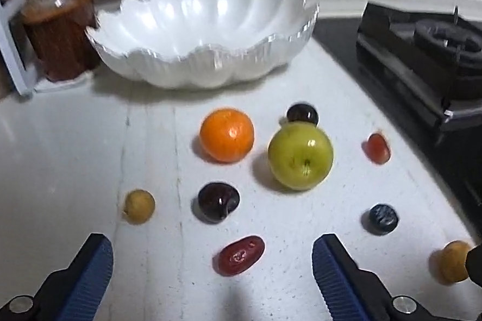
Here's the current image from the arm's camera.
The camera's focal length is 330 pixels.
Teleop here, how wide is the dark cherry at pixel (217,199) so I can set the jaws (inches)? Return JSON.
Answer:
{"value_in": 1.1}
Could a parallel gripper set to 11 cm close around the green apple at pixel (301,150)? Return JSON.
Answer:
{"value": true}
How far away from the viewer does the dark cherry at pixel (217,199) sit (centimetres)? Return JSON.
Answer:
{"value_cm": 22.2}
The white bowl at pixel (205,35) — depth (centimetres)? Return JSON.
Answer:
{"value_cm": 47.1}
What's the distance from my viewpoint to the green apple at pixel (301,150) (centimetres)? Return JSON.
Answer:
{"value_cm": 22.3}
